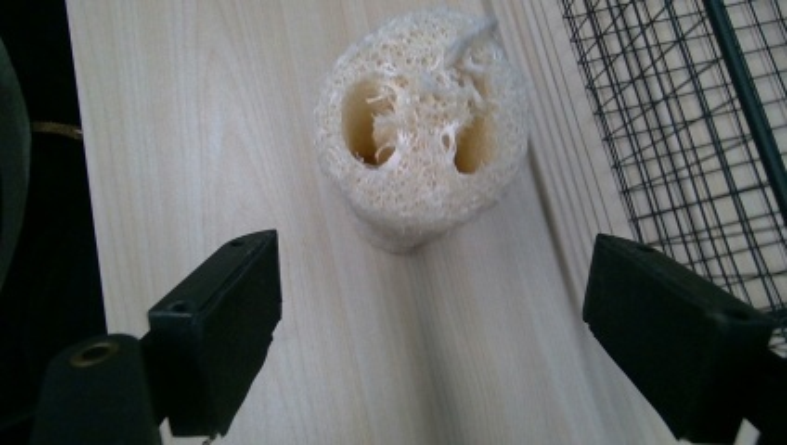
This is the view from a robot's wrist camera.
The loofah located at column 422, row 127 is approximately 6.2 centimetres in width.
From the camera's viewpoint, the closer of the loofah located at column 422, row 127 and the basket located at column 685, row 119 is the loofah.
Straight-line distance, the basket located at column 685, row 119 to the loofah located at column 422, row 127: 15.4 centimetres.
